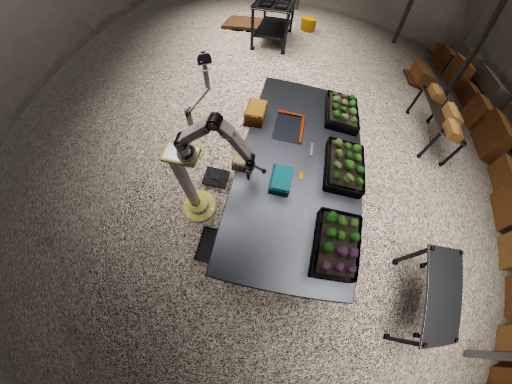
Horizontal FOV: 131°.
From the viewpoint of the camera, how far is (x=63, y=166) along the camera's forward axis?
98.84 inches

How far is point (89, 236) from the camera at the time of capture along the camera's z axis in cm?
211.7

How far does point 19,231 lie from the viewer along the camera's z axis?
2013 mm

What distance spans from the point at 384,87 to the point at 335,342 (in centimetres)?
425.5

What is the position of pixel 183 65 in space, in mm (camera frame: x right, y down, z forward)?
(-1316, -2296, 3479)

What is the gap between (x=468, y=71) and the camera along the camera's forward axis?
10.660ft

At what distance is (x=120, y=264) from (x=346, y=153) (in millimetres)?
2408

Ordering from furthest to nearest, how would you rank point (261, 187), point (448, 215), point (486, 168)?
point (486, 168)
point (448, 215)
point (261, 187)

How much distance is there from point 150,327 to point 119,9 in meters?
9.104

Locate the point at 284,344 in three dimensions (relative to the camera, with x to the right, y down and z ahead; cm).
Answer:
(27.0, 144.7, 177.7)

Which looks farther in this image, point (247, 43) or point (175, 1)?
point (175, 1)

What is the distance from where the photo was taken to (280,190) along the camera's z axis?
1.516 meters

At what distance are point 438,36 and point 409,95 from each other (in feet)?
15.712

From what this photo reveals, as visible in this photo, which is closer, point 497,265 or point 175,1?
point 497,265

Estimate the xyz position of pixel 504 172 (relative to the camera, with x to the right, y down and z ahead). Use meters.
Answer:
(4.774, -0.375, 2.368)

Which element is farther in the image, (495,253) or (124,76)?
(124,76)

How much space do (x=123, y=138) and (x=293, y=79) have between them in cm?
279.7

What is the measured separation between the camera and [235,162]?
1.485 meters

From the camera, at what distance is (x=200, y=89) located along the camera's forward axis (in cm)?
316.6

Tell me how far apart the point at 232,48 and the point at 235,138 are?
363.8cm

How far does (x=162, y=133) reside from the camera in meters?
2.769

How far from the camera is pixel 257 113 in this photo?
165.0cm

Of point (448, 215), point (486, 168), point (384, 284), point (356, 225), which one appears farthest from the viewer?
point (486, 168)
